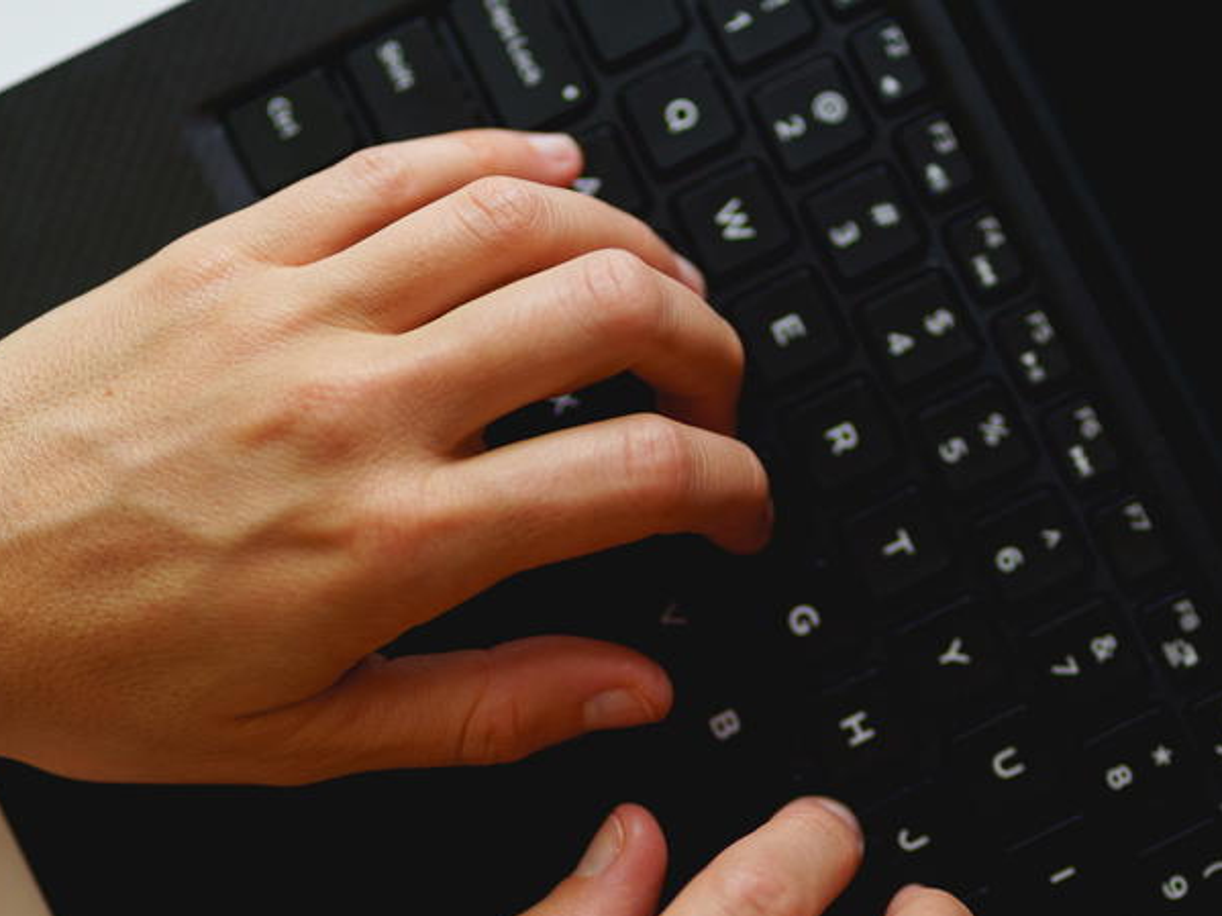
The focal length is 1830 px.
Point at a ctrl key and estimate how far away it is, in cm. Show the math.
Pixel: (292, 131)
Endpoints: (243, 158), (341, 105)
Apparent span = √((341 − 243)² + (158 − 105)²) = 111 px
True span ≈ 1.7 cm
Depth = focal length × true span ÷ apparent span = 1830 × 1.7 ÷ 111 = 28.0 cm
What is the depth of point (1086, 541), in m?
0.28
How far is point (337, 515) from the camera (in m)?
0.26
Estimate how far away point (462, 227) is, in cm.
26.3
